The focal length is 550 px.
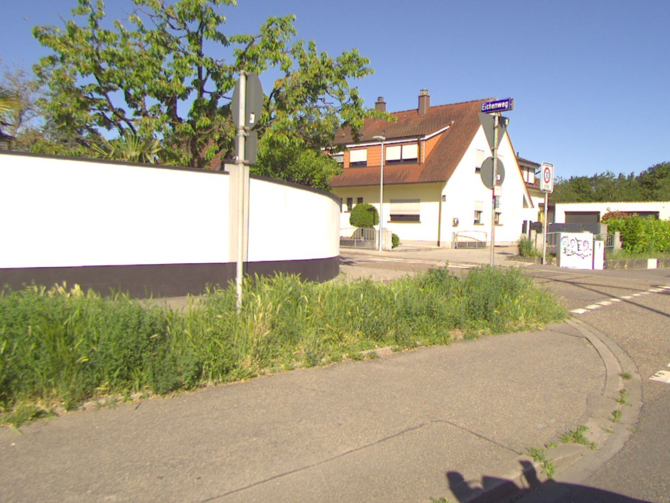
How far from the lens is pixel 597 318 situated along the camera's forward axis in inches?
350

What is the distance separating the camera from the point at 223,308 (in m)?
5.63

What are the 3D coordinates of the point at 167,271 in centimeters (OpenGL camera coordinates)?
(-261, -29, -861)

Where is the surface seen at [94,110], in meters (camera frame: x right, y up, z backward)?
(-4.66, 2.64, -10.65)

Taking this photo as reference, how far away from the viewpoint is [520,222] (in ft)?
106

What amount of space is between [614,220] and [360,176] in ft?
41.5

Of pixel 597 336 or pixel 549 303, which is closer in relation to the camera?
pixel 597 336

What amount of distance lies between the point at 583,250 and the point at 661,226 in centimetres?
699

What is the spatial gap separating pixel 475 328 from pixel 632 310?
4.20m

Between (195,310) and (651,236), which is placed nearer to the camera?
(195,310)

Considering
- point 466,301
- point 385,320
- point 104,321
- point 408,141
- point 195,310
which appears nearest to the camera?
point 104,321

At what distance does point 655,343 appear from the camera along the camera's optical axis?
24.2 feet

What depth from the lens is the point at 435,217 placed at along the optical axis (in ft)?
89.4

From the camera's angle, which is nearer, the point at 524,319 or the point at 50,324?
the point at 50,324

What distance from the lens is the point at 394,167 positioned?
2857 cm

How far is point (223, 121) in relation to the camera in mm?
10344

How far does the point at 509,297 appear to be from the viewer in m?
8.55

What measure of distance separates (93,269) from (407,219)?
2189 cm

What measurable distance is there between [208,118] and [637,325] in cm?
893

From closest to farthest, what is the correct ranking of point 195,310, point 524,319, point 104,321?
point 104,321
point 195,310
point 524,319

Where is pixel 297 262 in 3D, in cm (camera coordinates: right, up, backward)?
(-70, -20, -1042)

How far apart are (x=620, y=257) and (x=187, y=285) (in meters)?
15.9

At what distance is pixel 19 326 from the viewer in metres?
4.07
